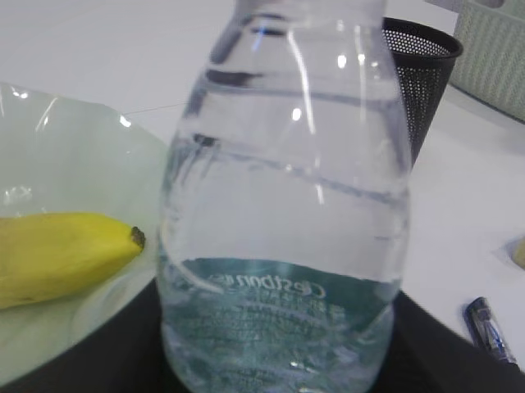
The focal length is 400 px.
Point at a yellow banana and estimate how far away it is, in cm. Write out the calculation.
Position in the image: (61, 255)
Edges: (65, 213), (74, 293)
Apparent span = sqrt((74 - 65)^2 + (293 - 213)^2) = 81 px
True span: about 3.5 cm
Depth = focal length * true span / apparent span = 400 * 3.5 / 81 = 17.3 cm
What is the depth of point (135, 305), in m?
0.09
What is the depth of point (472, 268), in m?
0.25
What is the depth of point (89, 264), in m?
0.17
